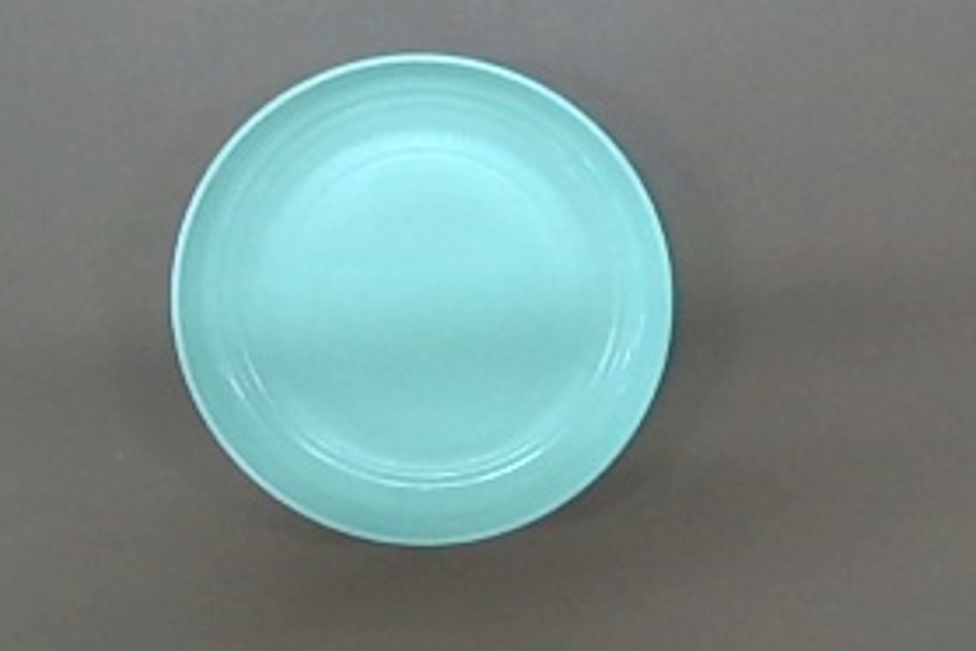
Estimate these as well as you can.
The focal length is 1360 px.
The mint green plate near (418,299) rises 2 cm from the tabletop.
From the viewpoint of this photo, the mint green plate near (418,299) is 56 cm away.
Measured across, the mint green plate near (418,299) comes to 20 cm.
